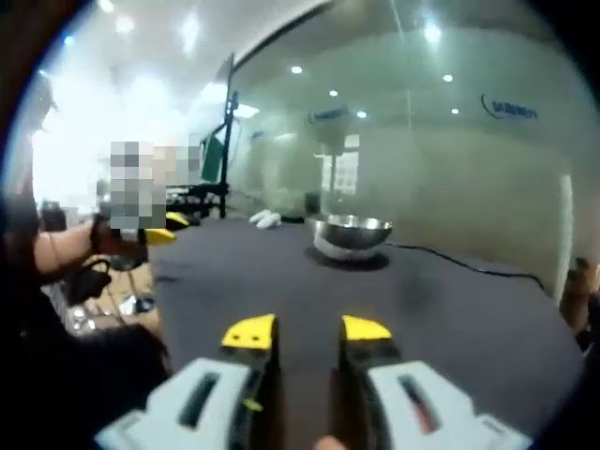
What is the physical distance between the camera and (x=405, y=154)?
2.038 ft

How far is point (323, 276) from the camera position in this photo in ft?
1.159

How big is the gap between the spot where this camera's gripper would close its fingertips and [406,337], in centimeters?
13.7

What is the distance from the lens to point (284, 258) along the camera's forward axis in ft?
1.415

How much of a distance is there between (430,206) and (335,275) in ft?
1.505

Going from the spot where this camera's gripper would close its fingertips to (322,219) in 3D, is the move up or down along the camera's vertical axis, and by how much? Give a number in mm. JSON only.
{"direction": "up", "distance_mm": 75}

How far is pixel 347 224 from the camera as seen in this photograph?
50.9 cm

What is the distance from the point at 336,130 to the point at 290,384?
916 millimetres

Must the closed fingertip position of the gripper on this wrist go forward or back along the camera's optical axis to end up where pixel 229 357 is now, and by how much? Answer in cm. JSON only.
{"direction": "back", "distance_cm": 6.8}

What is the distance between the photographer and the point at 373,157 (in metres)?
0.717

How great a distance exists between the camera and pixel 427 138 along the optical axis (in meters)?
0.548

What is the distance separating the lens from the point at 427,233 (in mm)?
598

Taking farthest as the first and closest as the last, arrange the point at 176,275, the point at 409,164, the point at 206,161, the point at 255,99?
the point at 255,99, the point at 206,161, the point at 409,164, the point at 176,275

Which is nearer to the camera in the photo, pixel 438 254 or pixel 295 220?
pixel 438 254

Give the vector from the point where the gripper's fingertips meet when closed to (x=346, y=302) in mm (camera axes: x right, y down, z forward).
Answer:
(42, 52, 137)

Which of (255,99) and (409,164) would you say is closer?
(409,164)

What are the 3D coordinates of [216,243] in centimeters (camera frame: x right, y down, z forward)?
(-25.2, 4.3, 49.3)

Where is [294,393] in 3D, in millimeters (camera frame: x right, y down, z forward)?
(-11, 132, 116)

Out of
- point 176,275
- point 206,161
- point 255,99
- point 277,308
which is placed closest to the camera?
point 277,308

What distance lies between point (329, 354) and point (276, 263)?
9.91 inches

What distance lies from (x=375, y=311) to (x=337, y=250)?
15.9 cm

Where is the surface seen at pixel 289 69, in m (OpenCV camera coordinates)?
(-0.131, -1.049, 0.996)

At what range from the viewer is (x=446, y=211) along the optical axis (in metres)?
0.541

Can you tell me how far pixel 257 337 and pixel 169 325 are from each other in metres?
0.175

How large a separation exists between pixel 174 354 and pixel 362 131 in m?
0.873

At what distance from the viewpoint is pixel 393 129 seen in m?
0.636

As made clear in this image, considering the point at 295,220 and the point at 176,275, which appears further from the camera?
the point at 295,220
